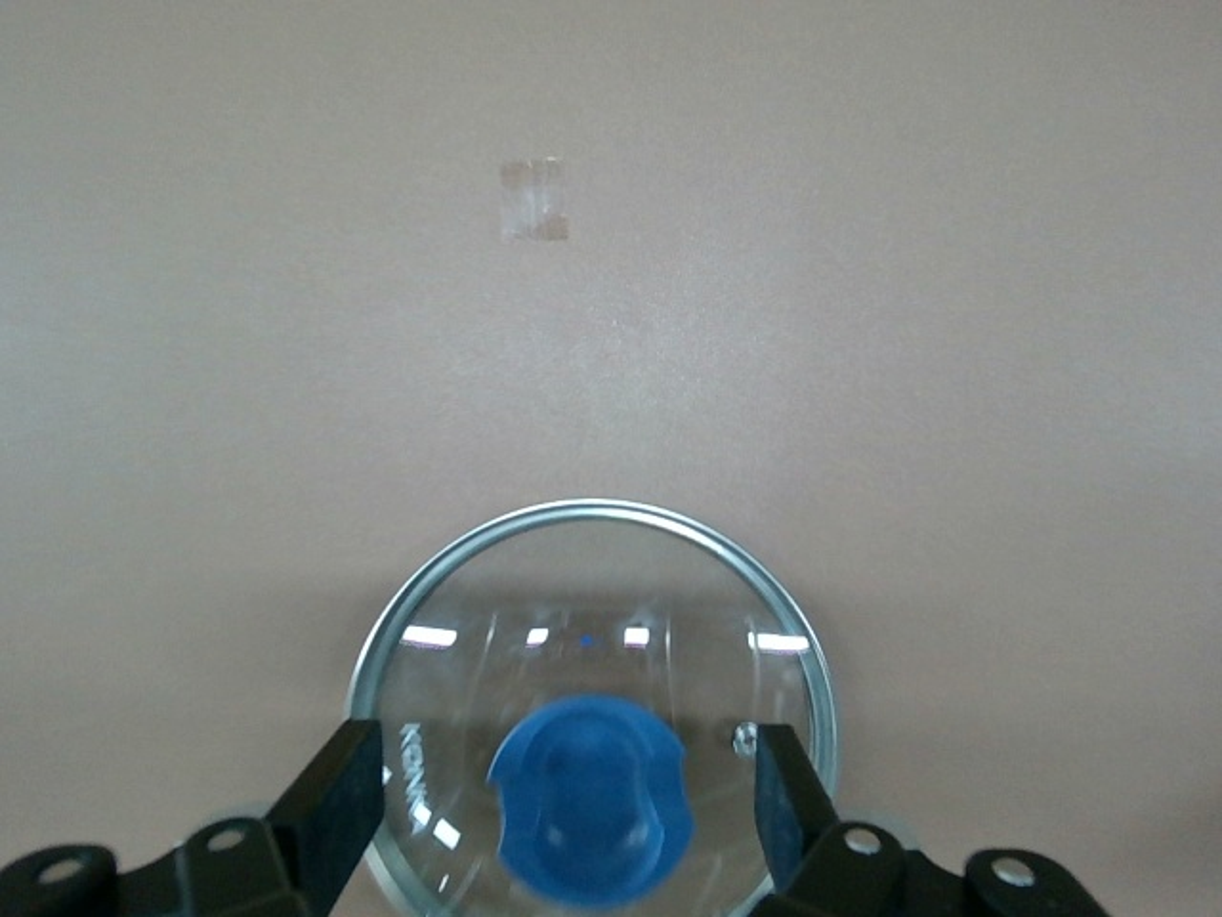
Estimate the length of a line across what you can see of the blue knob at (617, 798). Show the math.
Actual span: about 5.7 cm
Edge pixels: (500, 816), (684, 788)
Span in pixels = sqrt((684 - 500)^2 + (816 - 788)^2) = 186 px
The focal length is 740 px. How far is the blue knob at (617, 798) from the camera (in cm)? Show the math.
Distance = focal length * actual span / span in pixels = 740 * 5.7 / 186 = 22.7 cm
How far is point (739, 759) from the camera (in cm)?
26.1
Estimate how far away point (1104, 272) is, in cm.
26.6
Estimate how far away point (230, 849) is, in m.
0.106
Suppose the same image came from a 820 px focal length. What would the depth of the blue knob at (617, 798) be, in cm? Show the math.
Distance = focal length * actual span / span in pixels = 820 * 5.7 / 186 = 25.1 cm
